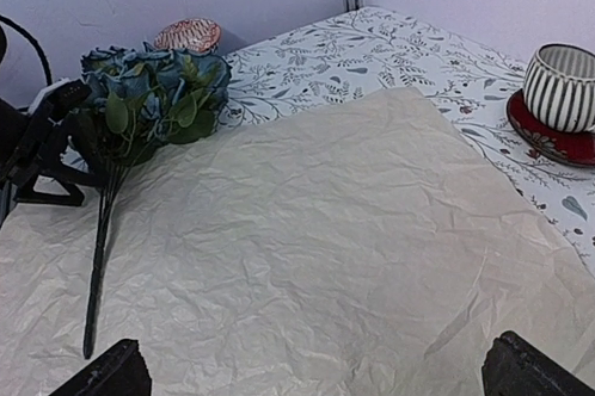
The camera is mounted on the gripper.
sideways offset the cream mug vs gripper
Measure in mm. 260 right
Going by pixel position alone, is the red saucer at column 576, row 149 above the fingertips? yes
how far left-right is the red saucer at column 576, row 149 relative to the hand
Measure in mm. 281 right
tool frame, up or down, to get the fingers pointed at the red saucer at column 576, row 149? down
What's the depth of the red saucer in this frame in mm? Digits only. 370
